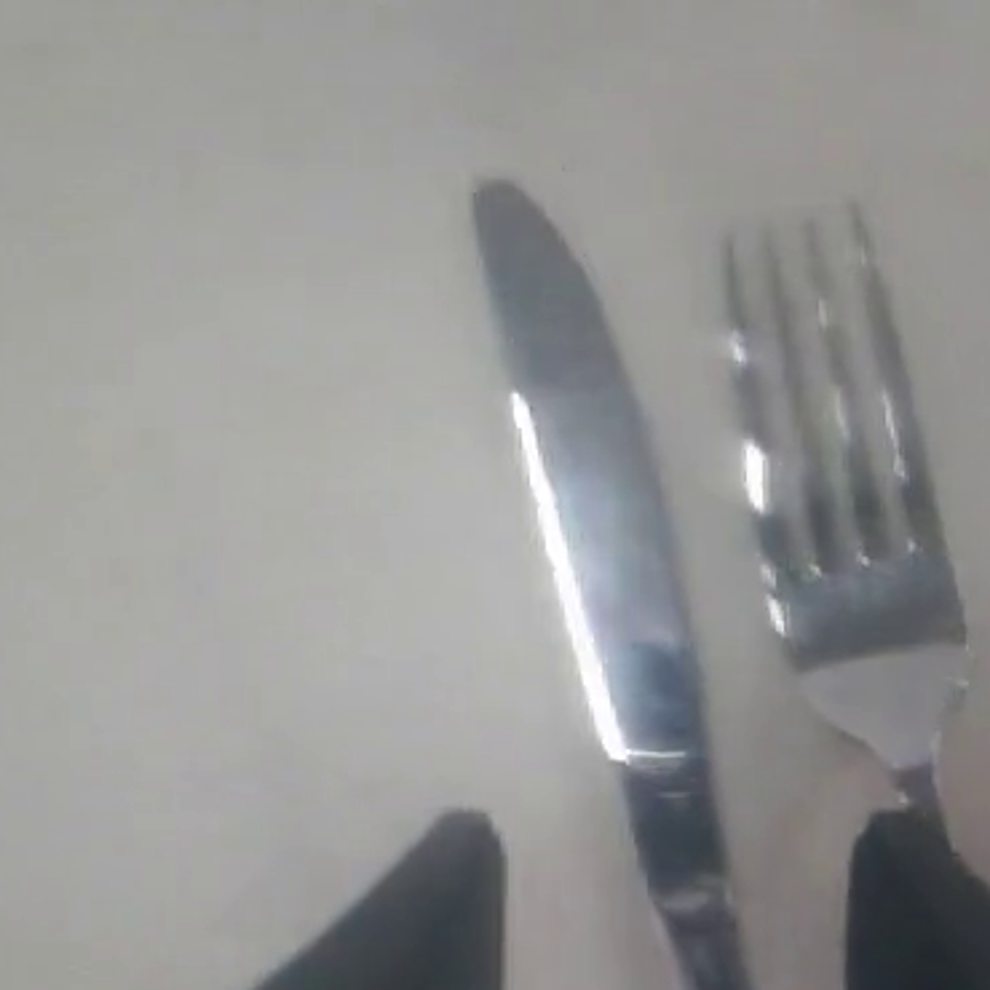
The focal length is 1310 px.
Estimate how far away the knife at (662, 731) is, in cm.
19.6
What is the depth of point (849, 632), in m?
0.192
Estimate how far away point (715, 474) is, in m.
0.195
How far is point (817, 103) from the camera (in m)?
0.196
